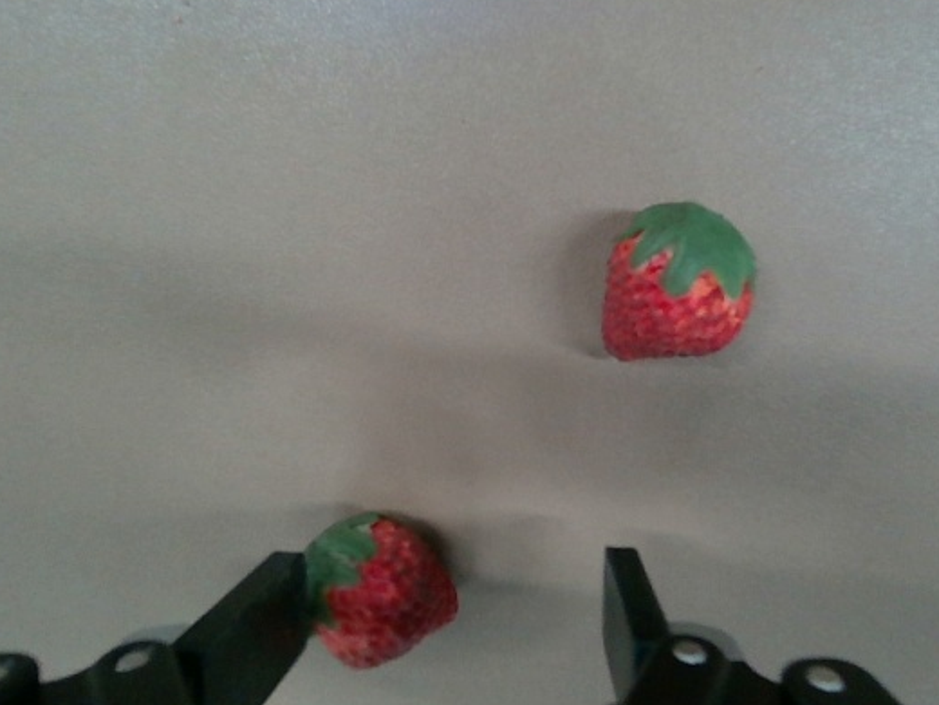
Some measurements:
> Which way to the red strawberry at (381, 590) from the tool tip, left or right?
Left.
